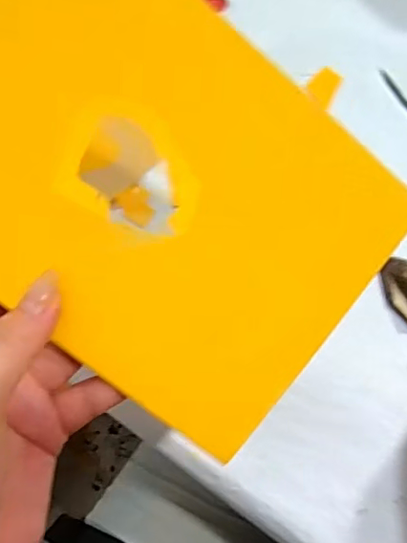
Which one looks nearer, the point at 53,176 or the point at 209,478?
the point at 53,176

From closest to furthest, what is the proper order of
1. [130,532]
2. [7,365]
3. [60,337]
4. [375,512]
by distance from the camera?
[7,365]
[60,337]
[375,512]
[130,532]

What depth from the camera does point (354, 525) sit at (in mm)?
322

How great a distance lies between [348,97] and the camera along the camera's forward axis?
388 millimetres

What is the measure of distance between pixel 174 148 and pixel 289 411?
18.7 centimetres

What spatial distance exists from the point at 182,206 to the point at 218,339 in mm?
60

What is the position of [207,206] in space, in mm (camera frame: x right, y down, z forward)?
(2, -26, 237)

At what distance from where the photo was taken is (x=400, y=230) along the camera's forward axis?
253 millimetres

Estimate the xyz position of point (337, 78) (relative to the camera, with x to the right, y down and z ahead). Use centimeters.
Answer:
(9.0, -12.7, 39.0)

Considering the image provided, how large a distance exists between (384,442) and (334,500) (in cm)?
4.8

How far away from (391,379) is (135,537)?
25.9 cm

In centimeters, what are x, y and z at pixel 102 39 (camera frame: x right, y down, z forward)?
(-4.0, -9.0, 22.9)

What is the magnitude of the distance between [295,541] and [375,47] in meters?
0.329

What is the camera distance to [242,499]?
32.5 cm

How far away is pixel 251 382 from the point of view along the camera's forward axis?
9.47 inches

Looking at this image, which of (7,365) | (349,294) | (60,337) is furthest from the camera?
(349,294)

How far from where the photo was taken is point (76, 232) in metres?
0.228

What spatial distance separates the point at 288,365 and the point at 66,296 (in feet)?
0.331

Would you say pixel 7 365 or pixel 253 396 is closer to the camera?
pixel 7 365

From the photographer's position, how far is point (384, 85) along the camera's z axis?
0.387 metres

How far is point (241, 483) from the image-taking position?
326mm

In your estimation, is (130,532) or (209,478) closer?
(209,478)

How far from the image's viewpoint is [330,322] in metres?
0.246
